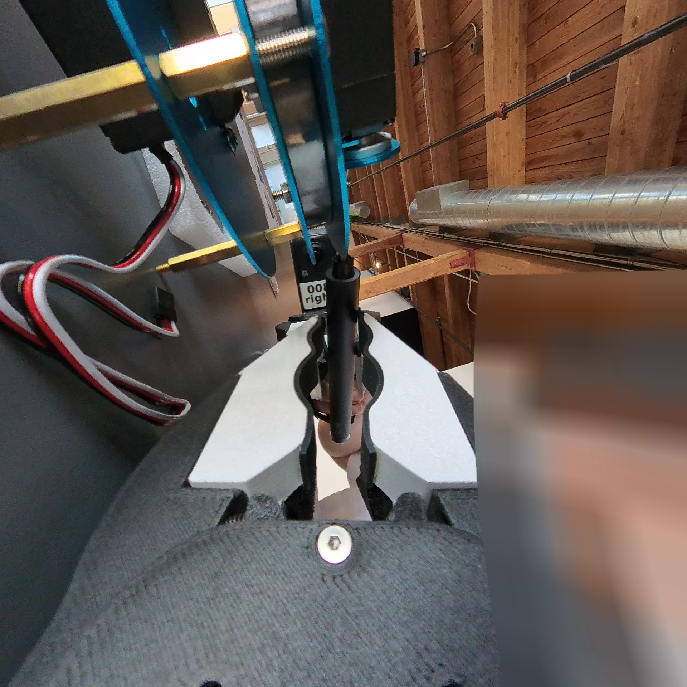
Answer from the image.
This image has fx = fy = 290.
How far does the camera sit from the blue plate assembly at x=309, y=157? From the look of it, the blue plate assembly at x=309, y=157 is 6.3 cm from the camera.
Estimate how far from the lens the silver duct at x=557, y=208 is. Seen from the camera, the silver duct at x=557, y=208 lies at a depth of 176.8 cm.
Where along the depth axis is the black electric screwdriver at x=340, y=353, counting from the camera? Looking through the camera, the black electric screwdriver at x=340, y=353 is about 14.5 cm away.
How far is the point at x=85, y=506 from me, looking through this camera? The estimated depth of the point at x=85, y=506 from the camera is 6.4 cm.
